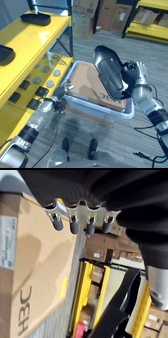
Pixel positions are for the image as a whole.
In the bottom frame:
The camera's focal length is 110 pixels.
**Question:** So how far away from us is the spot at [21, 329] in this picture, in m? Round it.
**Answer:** 0.29m

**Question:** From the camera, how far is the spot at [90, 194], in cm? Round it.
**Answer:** 7cm

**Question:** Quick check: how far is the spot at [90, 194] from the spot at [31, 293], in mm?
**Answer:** 308mm

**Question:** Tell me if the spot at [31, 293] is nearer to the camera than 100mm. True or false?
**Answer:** false

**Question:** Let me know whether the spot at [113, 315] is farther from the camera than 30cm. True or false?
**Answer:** false

